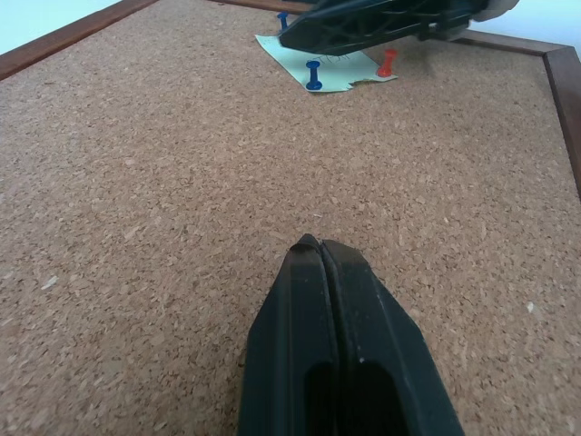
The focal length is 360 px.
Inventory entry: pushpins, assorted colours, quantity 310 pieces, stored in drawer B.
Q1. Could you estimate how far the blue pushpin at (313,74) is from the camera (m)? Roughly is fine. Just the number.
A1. 0.17

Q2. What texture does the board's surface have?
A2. It has a speckled, grainy cork texture.

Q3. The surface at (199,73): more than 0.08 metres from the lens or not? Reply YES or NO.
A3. YES

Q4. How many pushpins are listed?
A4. The inventory lists 310 pieces.

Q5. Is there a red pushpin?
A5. Yes, there is a red pushpin in the board.

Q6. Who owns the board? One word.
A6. Unknown

